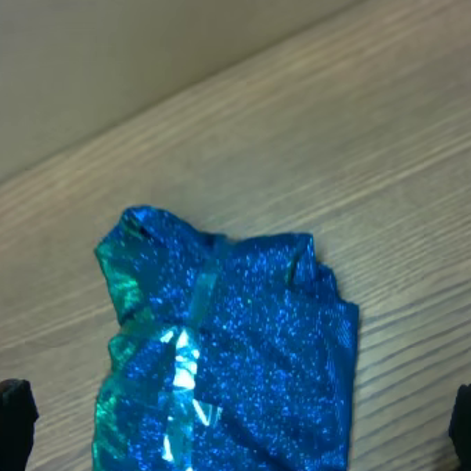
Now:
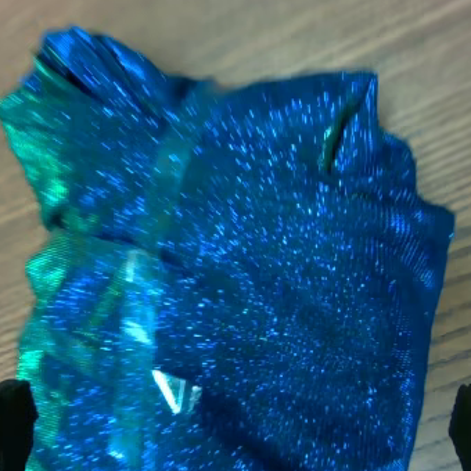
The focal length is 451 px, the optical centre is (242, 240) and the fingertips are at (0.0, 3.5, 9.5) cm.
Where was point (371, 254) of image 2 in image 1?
[315, 327]
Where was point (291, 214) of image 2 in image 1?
[271, 305]
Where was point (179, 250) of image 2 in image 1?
[211, 326]
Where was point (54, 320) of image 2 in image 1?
[129, 374]
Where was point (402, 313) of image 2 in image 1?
[333, 359]
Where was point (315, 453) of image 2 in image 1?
[288, 448]
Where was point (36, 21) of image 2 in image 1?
[110, 196]
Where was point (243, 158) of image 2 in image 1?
[245, 277]
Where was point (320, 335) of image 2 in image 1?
[289, 374]
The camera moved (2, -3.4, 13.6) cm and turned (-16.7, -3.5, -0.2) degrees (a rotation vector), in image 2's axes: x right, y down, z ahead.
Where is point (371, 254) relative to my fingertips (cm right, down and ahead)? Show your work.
In image 1: (315, 327)
Lens distortion: small
With the camera's turn undone = (315, 327) rotated by (16.7, 3.5, 0.2) degrees = (343, 195)
Shift in y = 195 - 254 = -59 px
Pixels from centre = 195 - 240 = -45 px
Depth = (focal length * move down - pixels from centre * move ahead) / shift = (451 * (-3.4) - (-45) * 13.6) / (-59) = (-1533.4 - (-612)) / (-59) = -921.4 / (-59) = 15.6 cm
Right of the camera = (x - centre x) * depth / focal length = (371 - 242) * 15.6 / 451 = 4.5 cm
Down from the camera = (y - centre y) * depth / focal length = (254 - 240) * 15.6 / 451 = 0.5 cm
Offset = (right, down, depth) - fingertips = (4.5, 0.5, 15.6) - (0.0, 3.5, 9.5) = (4.5, -3.0, 6.1) cm
Between the fingers? no
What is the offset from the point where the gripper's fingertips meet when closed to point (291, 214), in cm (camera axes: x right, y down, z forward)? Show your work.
In image 1: (271, 305)
Lens distortion: small
With the camera's turn undone = (271, 305) rotated by (16.7, 3.5, 0.2) degrees = (299, 173)
Shift in y = 173 - 214 = -41 px
Pixels from centre = 173 - 240 = -67 px
Depth = (focal length * move down - pixels from centre * move ahead) / shift = (451 * (-3.4) - (-67) * 13.6) / (-41) = (-1533.4 - (-911.2)) / (-41) = -622.2 / (-41) = 15.2 cm
Right of the camera = (x - centre x) * depth / focal length = (291 - 242) * 15.2 / 451 = 1.7 cm
Down from the camera = (y - centre y) * depth / focal length = (214 - 240) * 15.2 / 451 = -0.9 cm
Offset = (right, down, depth) - fingertips = (1.7, -0.9, 15.2) - (0.0, 3.5, 9.5) = (1.7, -4.4, 5.7) cm
Between the fingers? no
